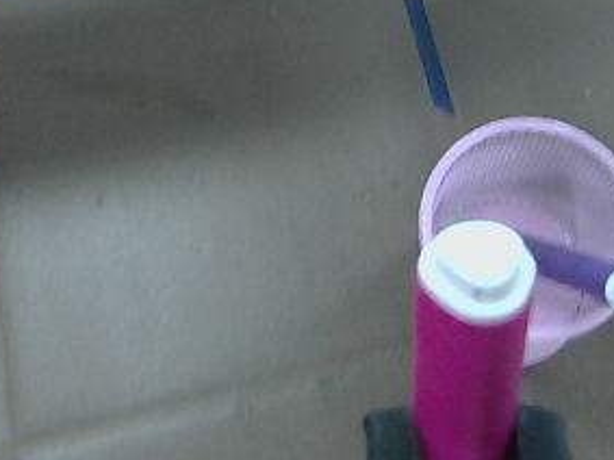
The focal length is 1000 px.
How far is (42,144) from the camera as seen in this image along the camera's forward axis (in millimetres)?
522

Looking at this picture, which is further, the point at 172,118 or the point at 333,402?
the point at 172,118

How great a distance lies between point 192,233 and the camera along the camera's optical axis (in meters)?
0.505

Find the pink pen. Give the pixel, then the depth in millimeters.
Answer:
(467, 430), 144 millimeters

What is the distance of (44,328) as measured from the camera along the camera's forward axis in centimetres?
49.7

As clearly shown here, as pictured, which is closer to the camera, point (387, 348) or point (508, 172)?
point (508, 172)

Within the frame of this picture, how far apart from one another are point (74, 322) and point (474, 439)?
1.235ft

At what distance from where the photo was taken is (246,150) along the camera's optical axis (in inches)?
20.25

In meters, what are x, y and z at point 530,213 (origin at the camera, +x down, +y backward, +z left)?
(-0.007, -0.469, -0.105)

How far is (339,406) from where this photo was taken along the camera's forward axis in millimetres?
479

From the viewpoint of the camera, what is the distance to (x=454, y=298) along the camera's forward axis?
0.130m

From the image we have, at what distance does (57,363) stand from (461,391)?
0.382m

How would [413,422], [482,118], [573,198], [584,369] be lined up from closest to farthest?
[413,422] < [573,198] < [584,369] < [482,118]

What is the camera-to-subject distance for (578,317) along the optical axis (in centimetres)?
42.3

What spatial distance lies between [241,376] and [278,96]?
0.142m

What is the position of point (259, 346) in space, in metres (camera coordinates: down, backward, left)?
(0.054, -0.489, 0.022)

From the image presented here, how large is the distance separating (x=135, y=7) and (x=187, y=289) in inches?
6.18

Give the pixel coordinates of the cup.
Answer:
(532, 235)

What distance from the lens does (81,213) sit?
0.511 metres
